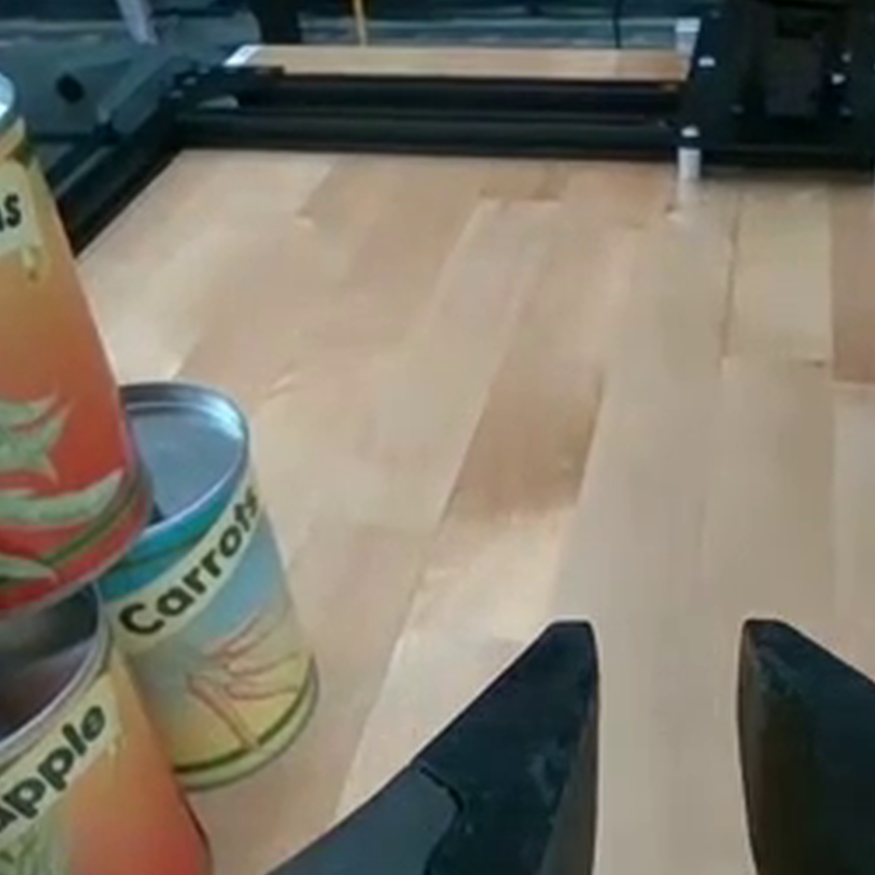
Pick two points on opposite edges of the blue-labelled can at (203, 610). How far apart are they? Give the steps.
Real span ≈ 11.5 cm
Opposite edges: (139, 386), (250, 772)
Span in the image = √((250 − 139)² + (772 − 386)²) = 402 px
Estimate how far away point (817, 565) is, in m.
0.388
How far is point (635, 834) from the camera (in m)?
0.312
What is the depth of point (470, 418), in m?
0.460
